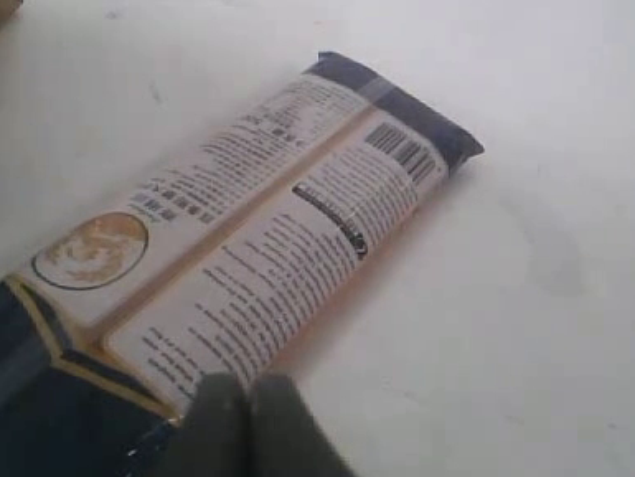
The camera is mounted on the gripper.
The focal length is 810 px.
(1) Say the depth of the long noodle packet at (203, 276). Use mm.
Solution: Its depth is about 289 millimetres.
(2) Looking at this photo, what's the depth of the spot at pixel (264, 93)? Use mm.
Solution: Depth: 428 millimetres.
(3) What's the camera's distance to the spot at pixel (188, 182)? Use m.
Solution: Depth: 0.322 metres.
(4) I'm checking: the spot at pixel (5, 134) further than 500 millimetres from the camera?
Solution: no
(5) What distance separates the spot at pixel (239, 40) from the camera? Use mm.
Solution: 458 millimetres from the camera.
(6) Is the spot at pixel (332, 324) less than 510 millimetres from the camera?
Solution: yes
